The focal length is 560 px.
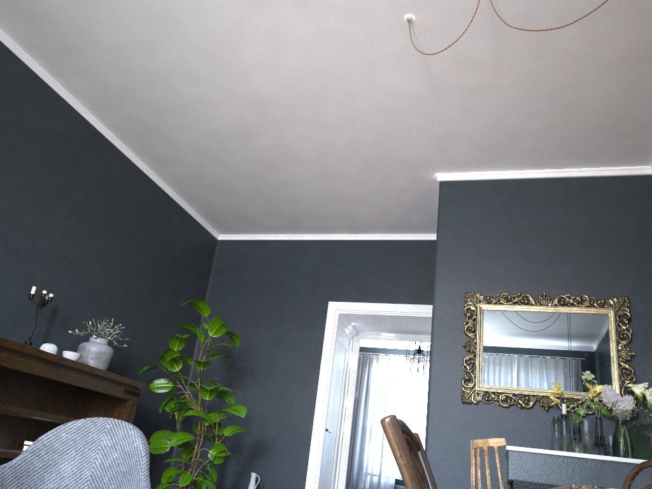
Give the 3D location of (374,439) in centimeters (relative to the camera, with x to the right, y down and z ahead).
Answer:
(80, 307, 931)

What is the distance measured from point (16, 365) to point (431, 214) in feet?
11.3

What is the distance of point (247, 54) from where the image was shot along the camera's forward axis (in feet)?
11.2

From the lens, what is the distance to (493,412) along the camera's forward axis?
145 inches

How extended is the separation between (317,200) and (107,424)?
3.21m

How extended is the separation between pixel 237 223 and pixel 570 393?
11.6ft

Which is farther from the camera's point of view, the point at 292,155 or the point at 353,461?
the point at 353,461

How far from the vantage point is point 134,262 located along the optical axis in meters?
4.79

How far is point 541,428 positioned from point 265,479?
101 inches

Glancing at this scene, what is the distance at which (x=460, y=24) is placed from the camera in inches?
118

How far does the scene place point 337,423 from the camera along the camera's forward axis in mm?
5775

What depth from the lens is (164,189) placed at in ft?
17.0

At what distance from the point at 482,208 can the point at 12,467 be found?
3386 mm

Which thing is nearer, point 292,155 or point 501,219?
point 501,219

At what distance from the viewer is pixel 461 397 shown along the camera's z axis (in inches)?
147

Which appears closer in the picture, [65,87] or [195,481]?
[65,87]

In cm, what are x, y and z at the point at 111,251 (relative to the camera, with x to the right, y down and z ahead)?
(-171, -2, 450)

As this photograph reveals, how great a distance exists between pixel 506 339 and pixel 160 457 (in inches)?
131

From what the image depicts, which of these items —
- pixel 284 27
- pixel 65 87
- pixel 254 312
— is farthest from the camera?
pixel 254 312

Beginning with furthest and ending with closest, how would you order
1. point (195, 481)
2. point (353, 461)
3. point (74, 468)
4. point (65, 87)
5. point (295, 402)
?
point (353, 461) → point (295, 402) → point (195, 481) → point (65, 87) → point (74, 468)

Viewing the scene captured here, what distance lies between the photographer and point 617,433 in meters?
3.16

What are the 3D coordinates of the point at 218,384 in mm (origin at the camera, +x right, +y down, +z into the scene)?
(-912, 1110, 4772)

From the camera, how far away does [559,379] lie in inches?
143
